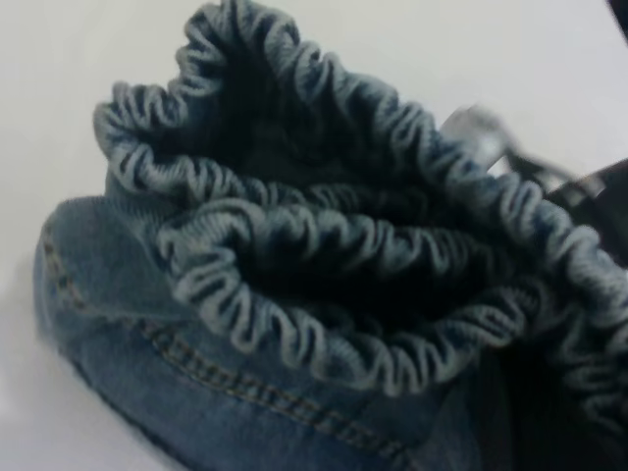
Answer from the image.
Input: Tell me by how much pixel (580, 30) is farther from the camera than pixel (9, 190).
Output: About 26.8 cm further away.
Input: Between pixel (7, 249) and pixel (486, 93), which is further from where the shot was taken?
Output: That's pixel (486, 93).
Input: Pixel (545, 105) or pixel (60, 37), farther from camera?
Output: Pixel (545, 105) is farther.
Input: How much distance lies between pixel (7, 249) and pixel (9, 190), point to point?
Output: About 3.3 cm.
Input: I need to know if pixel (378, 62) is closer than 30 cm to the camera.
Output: no
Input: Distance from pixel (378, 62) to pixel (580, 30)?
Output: Roughly 24.6 cm in a straight line.
